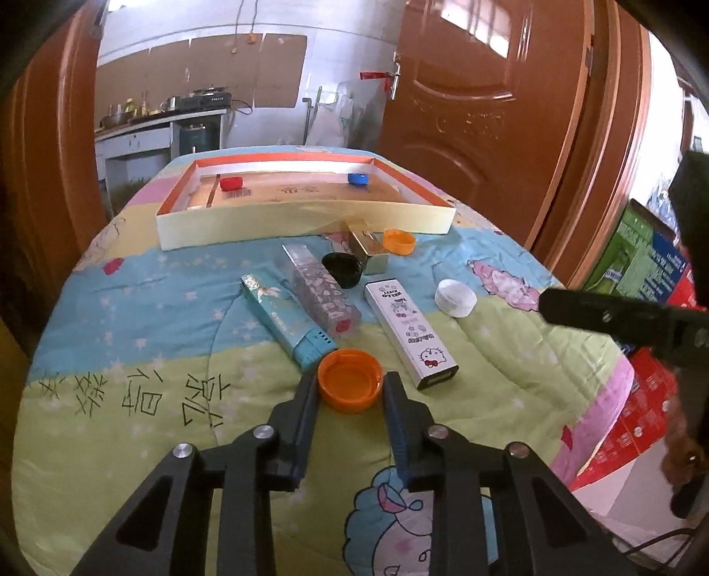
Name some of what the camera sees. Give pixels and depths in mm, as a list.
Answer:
- red cap (231, 183): 291 mm
- orange cap (350, 383): 121 mm
- white cartoon-cat box (410, 328): 153 mm
- blue cap (358, 178): 343 mm
- shallow cardboard tray (301, 222): 224 mm
- teal box (286, 321): 143 mm

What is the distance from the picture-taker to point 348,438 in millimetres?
111

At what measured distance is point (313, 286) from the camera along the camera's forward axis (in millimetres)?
156

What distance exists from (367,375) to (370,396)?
11 millimetres

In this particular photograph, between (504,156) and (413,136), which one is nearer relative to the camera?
(504,156)

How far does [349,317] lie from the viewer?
148 mm

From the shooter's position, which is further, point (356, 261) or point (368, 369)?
point (356, 261)

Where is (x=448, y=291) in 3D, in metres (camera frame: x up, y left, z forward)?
(0.013, -0.069, 0.186)

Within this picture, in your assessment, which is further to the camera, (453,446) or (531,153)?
(531,153)

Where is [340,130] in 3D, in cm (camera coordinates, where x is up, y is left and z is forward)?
(100.2, 6.4, 128.6)

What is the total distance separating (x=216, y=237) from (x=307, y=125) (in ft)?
6.774

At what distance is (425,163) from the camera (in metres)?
0.832

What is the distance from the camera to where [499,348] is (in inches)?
6.56

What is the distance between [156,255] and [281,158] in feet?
0.889

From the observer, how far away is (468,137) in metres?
0.626

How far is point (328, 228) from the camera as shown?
0.777 feet

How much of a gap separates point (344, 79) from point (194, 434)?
242.8 centimetres

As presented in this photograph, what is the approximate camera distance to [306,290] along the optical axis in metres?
0.158
